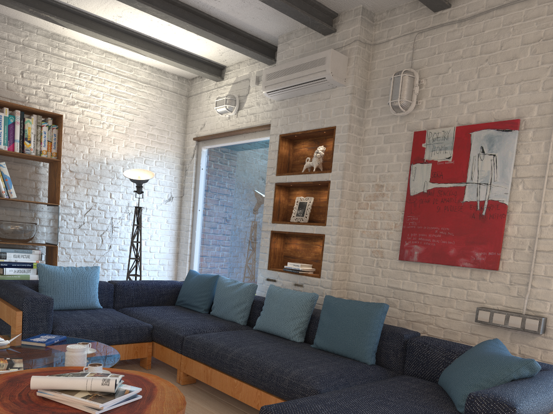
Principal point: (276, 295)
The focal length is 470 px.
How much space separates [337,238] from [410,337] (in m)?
1.11

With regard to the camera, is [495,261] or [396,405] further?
[495,261]

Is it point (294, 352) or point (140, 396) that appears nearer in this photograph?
point (140, 396)

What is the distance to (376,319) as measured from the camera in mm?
3112

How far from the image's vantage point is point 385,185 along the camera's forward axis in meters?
3.69

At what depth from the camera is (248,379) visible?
299cm

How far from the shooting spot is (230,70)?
16.9 ft

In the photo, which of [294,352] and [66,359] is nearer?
[66,359]

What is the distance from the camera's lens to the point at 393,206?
3.64 meters

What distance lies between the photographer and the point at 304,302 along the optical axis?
3.60m

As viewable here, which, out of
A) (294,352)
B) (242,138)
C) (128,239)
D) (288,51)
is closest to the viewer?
(294,352)

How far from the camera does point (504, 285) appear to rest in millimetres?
3038

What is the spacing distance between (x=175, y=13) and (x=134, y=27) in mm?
776

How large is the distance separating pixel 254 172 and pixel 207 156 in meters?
0.96

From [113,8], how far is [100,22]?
319 millimetres

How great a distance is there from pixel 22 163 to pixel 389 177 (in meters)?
3.58

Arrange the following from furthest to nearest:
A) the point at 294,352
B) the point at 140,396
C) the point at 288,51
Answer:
the point at 288,51, the point at 294,352, the point at 140,396

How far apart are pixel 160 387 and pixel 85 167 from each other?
12.3 feet

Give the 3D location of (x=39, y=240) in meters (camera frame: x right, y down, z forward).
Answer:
(-2.47, -0.57, 4.90)

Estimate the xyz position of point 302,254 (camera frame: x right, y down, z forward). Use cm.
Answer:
(24, -38, 438)

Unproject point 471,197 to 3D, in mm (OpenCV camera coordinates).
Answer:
(1306, -656, 3158)

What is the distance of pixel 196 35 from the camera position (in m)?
4.49

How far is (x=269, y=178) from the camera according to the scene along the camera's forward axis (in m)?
4.44
